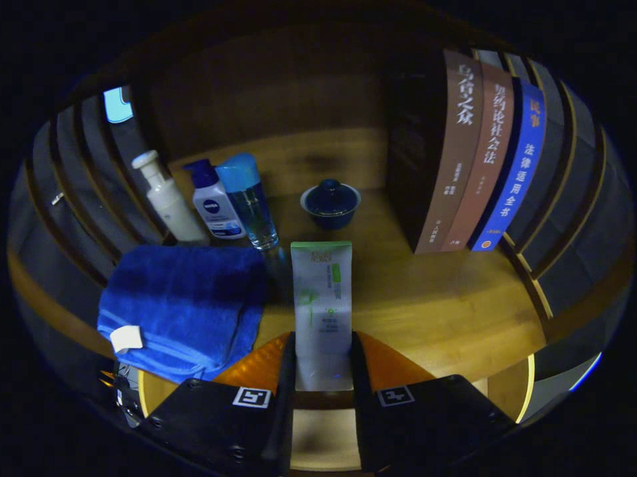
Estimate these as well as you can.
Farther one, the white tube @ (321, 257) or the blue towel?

the blue towel

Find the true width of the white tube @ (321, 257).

34 millimetres

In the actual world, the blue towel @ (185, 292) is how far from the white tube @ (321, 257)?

136 millimetres

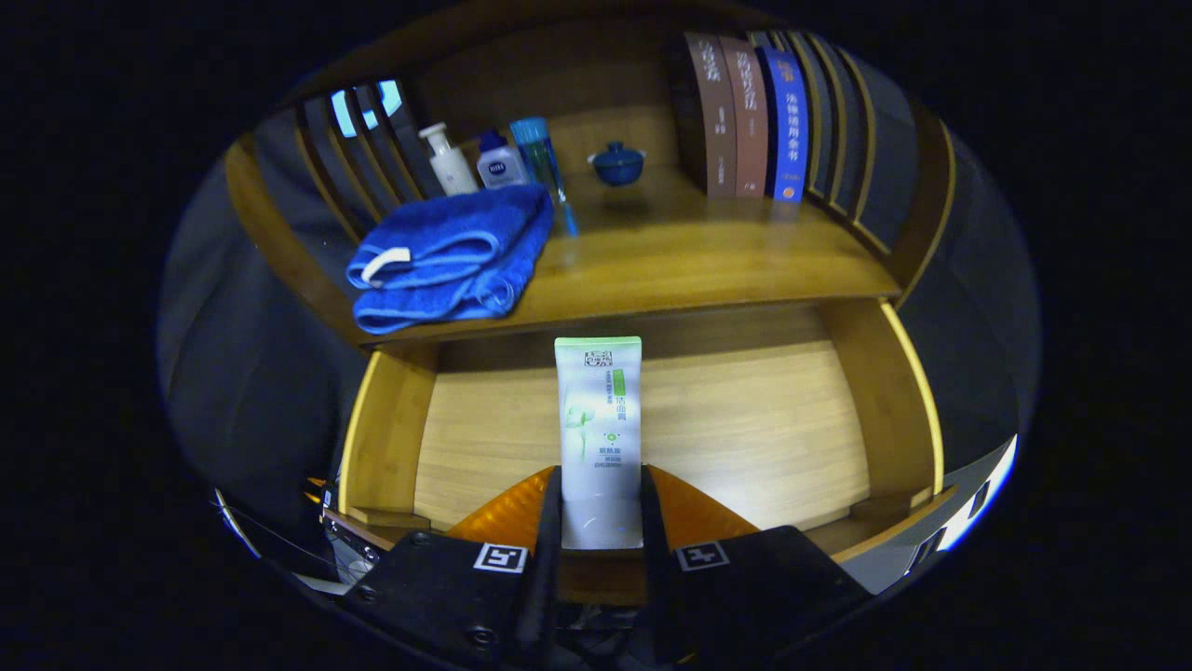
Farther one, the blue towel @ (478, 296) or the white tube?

the blue towel

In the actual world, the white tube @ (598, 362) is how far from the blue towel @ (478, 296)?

127 millimetres

